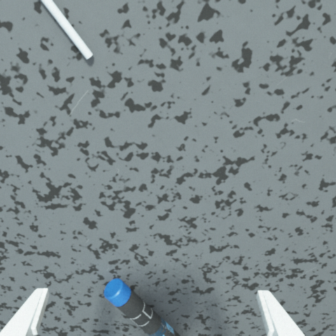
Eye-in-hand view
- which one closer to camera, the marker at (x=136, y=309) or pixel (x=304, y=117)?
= pixel (x=304, y=117)
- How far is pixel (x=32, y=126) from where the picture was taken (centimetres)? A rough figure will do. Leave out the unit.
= 20
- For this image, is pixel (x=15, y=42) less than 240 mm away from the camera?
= Yep.
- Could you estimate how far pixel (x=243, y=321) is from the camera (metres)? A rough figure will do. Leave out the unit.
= 0.32
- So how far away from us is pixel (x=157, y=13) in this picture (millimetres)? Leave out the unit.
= 163
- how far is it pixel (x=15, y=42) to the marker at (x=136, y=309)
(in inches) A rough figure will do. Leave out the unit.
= 8
